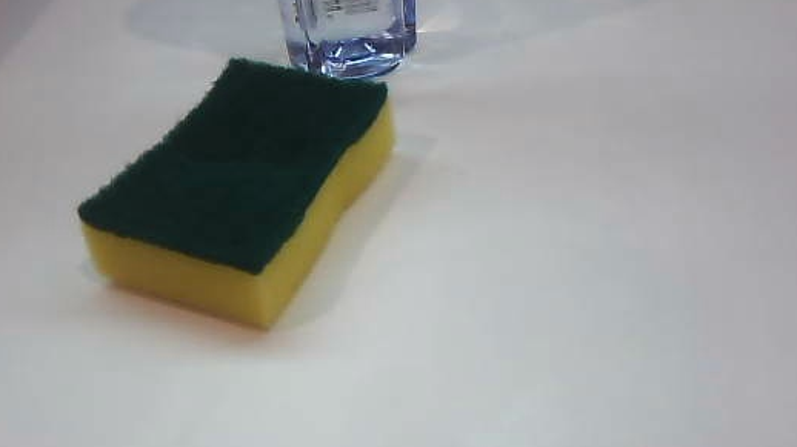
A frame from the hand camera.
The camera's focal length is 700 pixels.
Quick one: is the sponge under 9cm wide?
[A] Yes [B] No
Answer: A
